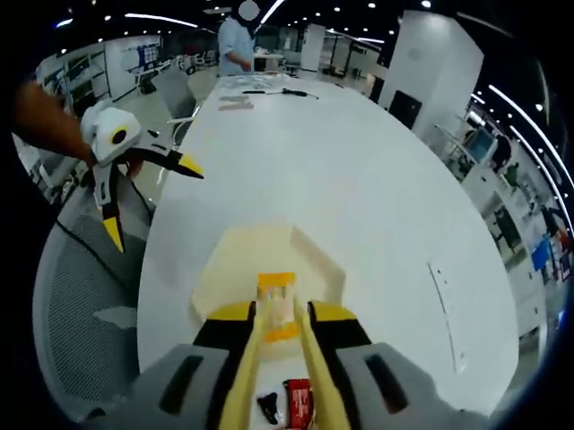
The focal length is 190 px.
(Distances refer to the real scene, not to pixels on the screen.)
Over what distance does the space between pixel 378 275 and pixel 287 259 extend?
0.174 metres

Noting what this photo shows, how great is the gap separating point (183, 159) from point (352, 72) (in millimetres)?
6703

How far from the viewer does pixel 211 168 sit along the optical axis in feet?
1.381

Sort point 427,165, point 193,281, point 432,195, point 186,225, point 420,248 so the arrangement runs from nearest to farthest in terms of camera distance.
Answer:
point 193,281
point 186,225
point 420,248
point 432,195
point 427,165

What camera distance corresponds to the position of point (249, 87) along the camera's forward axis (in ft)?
2.994

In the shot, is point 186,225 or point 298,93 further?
point 298,93

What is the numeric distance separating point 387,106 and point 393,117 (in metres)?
1.942

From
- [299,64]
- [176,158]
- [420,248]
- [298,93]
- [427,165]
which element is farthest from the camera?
[299,64]

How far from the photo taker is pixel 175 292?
24.5 cm

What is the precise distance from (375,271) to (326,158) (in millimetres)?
338

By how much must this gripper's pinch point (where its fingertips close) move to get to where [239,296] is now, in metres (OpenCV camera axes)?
(-0.075, 0.056, 0.129)

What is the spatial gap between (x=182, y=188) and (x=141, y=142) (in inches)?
6.76

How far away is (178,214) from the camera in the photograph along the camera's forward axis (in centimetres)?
33.2

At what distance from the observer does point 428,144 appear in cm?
197.6

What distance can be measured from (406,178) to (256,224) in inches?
20.14

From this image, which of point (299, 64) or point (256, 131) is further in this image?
point (299, 64)

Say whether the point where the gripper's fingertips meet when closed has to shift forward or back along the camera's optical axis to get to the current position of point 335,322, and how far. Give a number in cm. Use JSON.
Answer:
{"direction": "back", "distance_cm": 4.9}

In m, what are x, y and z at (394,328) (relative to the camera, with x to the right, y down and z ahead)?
(0.192, 0.188, 0.245)

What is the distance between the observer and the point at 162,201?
1.136ft

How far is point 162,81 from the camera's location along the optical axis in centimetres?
83.7

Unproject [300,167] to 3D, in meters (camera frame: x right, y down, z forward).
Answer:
(0.042, -0.130, 0.459)

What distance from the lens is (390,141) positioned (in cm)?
68.9

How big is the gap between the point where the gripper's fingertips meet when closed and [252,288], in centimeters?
15.7

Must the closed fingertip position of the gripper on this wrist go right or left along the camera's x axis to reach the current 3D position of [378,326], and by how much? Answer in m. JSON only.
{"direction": "right", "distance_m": 0.147}

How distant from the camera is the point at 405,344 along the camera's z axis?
8.85 inches

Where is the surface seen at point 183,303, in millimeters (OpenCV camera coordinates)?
(-151, 127, 238)

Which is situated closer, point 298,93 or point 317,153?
point 317,153
